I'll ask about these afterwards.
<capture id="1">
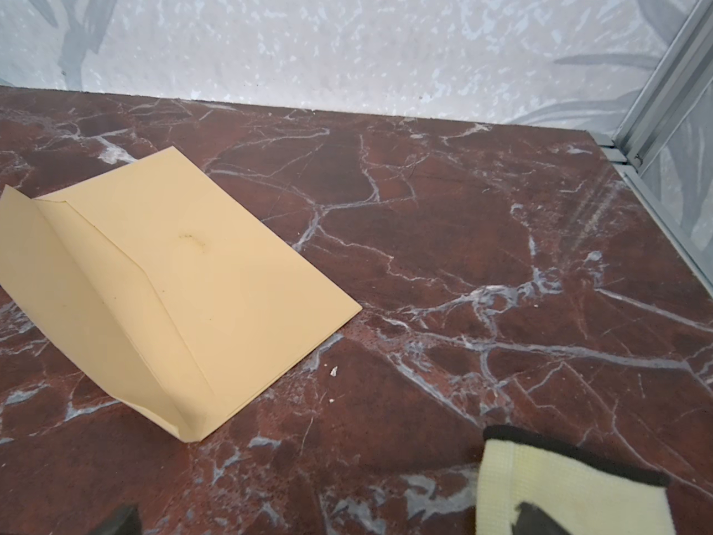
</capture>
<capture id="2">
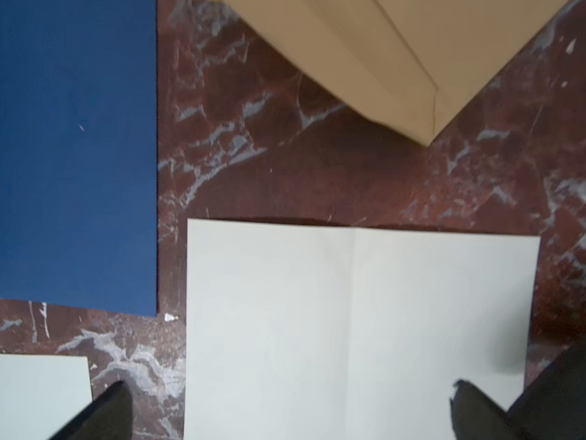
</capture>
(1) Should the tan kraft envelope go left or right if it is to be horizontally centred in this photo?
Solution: Left
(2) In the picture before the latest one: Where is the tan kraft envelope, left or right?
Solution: Left
